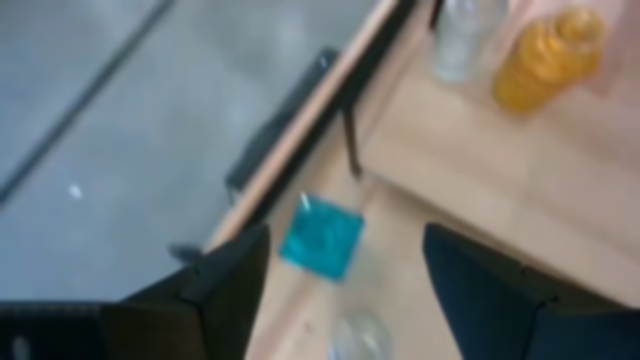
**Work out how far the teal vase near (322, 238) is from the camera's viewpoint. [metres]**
0.309

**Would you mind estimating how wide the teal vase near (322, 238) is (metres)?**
0.065

